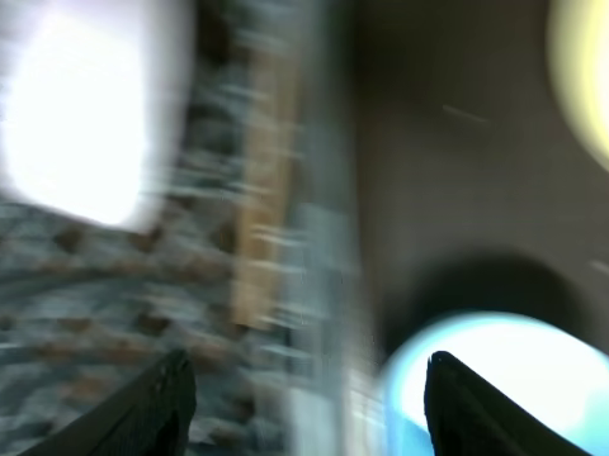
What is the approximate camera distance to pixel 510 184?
0.751 feet

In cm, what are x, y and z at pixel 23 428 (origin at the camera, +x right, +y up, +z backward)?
(-19.1, -13.7, -27.6)

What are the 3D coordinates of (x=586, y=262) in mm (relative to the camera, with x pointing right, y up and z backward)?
(156, -19, -227)

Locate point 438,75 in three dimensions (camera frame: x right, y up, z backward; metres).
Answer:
(0.074, 0.085, -0.229)

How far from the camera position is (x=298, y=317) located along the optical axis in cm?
24.6

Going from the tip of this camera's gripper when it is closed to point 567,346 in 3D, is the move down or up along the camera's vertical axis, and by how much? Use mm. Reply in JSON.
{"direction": "down", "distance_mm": 21}

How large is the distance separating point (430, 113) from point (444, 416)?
0.189 m

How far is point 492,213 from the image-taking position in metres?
0.232

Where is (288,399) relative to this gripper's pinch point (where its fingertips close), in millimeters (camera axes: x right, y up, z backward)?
(-9, -72, -157)

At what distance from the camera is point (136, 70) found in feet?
0.800

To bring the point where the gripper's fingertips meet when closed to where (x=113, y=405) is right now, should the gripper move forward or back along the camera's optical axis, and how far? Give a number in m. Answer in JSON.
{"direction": "back", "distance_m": 0.027}

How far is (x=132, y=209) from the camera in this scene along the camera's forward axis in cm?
25.5

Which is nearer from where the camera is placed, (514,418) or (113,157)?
(514,418)

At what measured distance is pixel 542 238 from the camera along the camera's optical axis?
0.751ft

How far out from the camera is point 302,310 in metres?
0.245

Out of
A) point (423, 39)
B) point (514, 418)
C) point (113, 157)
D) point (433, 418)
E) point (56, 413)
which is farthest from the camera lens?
point (56, 413)

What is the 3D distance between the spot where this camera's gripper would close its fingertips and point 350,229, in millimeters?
152

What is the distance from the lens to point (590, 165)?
0.729 feet

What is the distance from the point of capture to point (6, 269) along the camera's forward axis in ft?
0.887

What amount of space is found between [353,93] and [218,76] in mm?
78

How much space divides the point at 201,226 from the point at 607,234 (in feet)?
0.757

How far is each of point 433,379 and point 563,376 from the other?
17.3 cm

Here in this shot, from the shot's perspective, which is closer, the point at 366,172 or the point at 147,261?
the point at 366,172

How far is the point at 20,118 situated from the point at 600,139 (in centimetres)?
34.0

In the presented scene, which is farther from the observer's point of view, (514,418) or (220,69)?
(220,69)

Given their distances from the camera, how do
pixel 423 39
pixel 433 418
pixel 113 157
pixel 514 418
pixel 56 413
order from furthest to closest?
1. pixel 56 413
2. pixel 113 157
3. pixel 423 39
4. pixel 433 418
5. pixel 514 418

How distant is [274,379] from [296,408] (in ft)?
0.073
